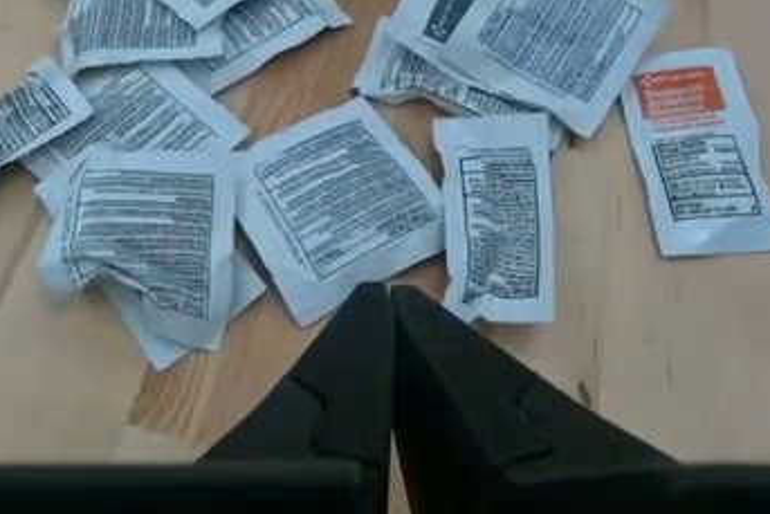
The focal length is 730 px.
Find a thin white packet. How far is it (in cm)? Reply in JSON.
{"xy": [342, 205], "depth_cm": 18.9}
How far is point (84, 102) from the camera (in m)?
0.207
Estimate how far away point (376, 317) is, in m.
0.091
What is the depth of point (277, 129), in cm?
20.8
